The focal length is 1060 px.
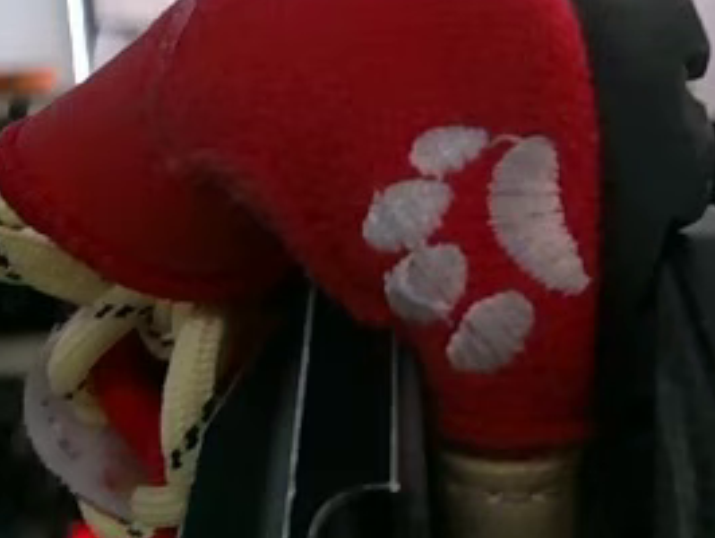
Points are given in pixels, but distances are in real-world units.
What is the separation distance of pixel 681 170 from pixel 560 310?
15mm

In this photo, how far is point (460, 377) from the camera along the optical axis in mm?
68

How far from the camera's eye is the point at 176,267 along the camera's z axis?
0.272ft

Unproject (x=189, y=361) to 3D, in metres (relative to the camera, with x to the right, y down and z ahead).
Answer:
(-0.014, 0.007, 0.087)

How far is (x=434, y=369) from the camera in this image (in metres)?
0.068

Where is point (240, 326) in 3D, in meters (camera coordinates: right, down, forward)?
(-0.009, 0.004, 0.086)

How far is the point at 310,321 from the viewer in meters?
0.071

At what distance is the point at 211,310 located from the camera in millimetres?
86

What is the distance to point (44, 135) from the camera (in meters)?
0.087

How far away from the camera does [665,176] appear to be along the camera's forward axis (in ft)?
0.241

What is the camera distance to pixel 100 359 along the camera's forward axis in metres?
0.104

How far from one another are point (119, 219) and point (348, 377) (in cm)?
2.7

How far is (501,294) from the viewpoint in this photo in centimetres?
6.7

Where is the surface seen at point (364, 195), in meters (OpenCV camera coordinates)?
(0.000, -0.005, 0.067)

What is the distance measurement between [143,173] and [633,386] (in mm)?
39
